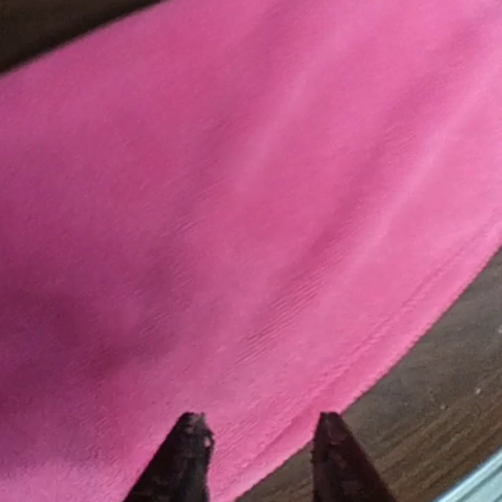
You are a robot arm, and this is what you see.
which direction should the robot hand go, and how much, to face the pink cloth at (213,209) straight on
Jog 14 millimetres to the left and 26 millimetres up.
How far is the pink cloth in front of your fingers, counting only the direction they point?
59 millimetres along the approach axis.
